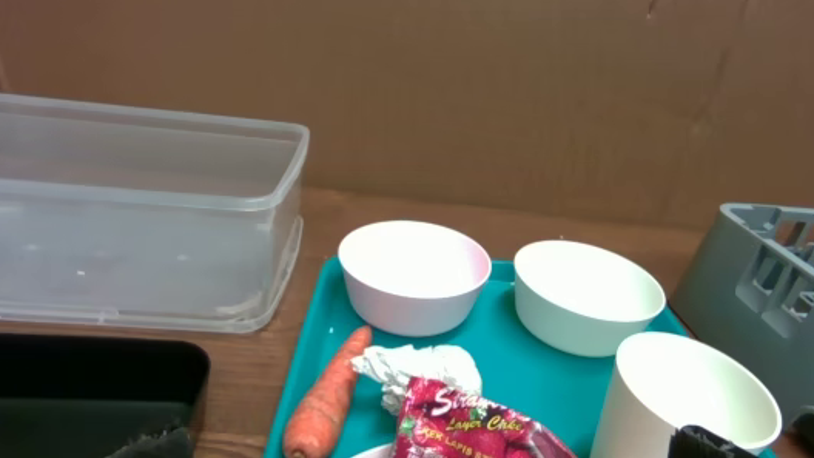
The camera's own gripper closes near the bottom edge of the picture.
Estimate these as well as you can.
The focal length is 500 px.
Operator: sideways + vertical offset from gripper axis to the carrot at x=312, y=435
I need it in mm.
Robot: 61 left, 118 down
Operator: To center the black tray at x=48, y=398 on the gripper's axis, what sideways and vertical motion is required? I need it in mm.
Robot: 222 left, 122 down
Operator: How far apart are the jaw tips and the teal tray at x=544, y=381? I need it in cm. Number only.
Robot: 28
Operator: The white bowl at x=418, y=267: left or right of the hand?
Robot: left
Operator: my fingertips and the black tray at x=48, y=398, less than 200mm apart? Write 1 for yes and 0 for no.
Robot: 0
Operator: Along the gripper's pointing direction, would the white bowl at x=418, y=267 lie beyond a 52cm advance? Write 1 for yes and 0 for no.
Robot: 0
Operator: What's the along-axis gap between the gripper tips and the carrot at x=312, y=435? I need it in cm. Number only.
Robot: 12
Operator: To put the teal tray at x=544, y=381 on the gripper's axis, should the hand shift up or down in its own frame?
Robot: down
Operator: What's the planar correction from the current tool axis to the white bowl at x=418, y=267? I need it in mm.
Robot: 12 left, 118 down
